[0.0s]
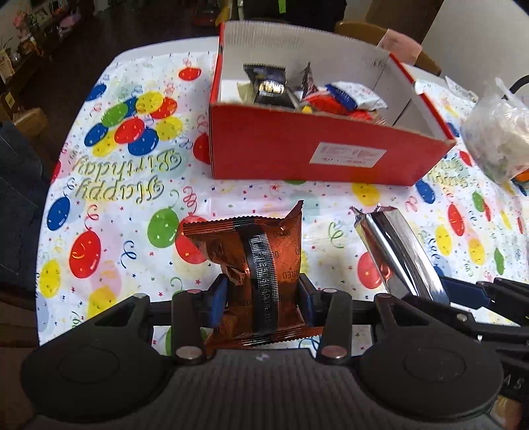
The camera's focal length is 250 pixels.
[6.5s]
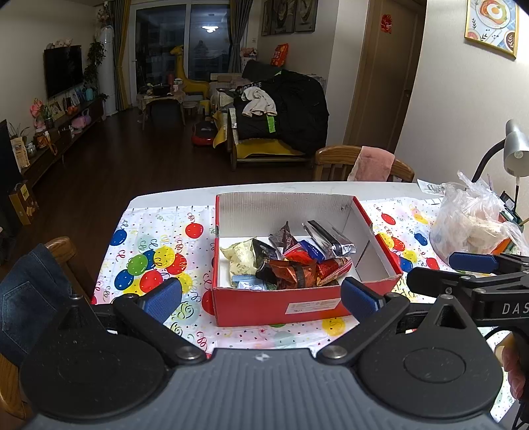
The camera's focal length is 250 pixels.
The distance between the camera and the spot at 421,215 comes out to 63.8 centimeters.
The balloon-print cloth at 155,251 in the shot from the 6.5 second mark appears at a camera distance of 46.2 centimeters.
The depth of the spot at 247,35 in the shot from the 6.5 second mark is 364.1 centimeters.
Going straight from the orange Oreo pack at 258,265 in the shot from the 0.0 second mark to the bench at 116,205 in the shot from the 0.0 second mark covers 20.0 centimeters.
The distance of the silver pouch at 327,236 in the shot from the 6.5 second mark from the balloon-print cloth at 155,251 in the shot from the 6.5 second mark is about 33.2 centimeters.
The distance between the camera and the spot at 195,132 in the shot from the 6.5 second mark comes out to 266.3 centimeters.
